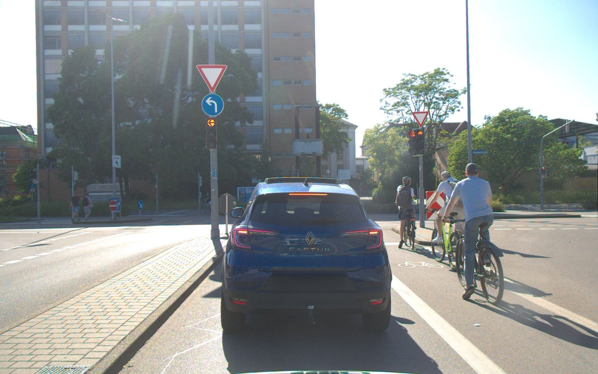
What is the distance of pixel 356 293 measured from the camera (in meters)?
4.82

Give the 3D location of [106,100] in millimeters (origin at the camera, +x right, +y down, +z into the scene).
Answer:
(-19181, -7737, 48990)

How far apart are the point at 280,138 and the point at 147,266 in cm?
7127

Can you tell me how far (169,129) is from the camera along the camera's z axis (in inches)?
1993

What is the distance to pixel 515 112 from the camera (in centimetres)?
4503

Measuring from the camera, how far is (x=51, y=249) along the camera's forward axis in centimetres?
1367

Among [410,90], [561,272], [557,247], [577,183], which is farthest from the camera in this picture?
[410,90]

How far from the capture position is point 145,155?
49.3 metres

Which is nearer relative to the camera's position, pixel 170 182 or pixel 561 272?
pixel 561 272

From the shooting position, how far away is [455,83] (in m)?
68.5

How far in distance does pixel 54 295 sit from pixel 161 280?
149cm

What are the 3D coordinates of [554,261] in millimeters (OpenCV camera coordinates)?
(5149, 1522, 10338)

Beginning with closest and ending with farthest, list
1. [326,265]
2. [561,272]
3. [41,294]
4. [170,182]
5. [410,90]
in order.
[326,265] < [41,294] < [561,272] < [170,182] < [410,90]

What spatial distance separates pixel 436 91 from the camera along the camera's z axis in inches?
2738

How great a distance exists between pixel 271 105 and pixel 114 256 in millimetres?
69575

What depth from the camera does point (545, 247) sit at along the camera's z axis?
12544 millimetres

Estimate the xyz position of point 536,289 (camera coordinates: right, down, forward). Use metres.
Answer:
(3.53, 1.52, 7.63)

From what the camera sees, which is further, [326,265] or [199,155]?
[199,155]

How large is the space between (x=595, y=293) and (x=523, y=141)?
37.8m

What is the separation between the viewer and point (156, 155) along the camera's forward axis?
49763 millimetres

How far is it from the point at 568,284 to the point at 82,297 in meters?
7.28

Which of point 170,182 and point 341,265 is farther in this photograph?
point 170,182

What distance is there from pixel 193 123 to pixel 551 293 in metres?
46.7
